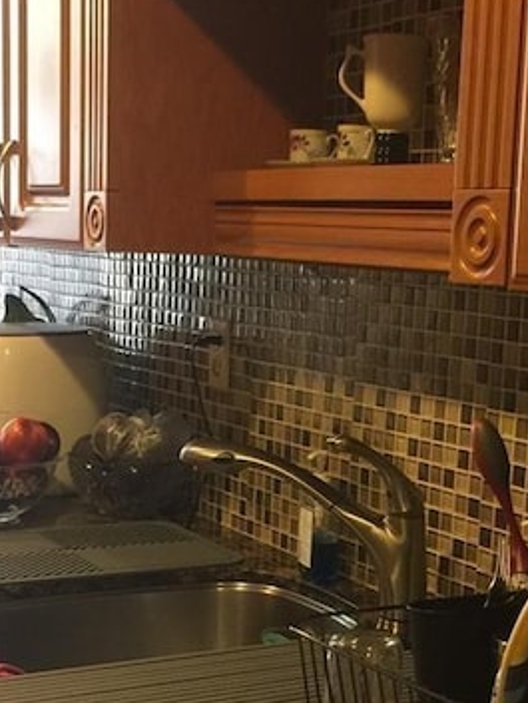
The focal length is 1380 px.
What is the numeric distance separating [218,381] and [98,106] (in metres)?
0.53

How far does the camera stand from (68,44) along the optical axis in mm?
1955

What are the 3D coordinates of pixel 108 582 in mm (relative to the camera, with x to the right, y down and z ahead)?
(-214, 317, 1884)

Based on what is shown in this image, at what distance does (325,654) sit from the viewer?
3.90ft

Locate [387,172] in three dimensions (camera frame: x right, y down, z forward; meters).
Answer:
(0.12, -0.18, 1.39)

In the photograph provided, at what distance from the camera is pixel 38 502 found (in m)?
2.33

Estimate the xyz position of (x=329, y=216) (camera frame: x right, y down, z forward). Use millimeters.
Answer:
(71, -144, 1508)

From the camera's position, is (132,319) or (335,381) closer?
(335,381)

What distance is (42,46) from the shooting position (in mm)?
2042

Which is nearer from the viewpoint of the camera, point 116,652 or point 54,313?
point 116,652

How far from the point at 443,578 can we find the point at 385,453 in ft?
0.67

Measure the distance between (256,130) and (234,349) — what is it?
1.27 ft

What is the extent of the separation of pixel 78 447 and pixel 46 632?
1.64 feet

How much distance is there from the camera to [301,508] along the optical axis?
1978 millimetres

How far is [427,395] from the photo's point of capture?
1.73m

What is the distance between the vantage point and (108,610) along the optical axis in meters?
1.88

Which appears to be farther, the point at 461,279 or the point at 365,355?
the point at 365,355

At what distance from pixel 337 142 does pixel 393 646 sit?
2.21 ft

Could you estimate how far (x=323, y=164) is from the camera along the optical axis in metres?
1.59

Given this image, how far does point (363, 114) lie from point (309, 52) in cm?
20

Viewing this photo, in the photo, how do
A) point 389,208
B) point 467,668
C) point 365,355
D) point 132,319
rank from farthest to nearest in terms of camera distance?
1. point 132,319
2. point 365,355
3. point 389,208
4. point 467,668

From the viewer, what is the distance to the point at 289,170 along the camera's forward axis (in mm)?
1647

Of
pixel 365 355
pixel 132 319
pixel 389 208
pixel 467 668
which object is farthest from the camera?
pixel 132 319
